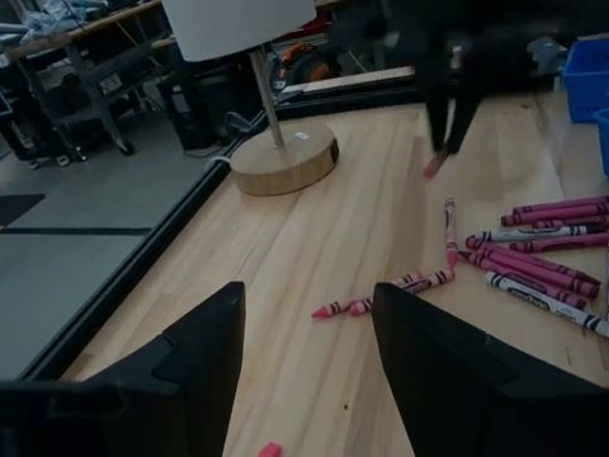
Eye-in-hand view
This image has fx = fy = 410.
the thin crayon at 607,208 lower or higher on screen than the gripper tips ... Higher
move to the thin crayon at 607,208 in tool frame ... Right by 251 mm, down by 37 mm and forward by 213 mm
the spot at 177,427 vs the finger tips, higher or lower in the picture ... Lower
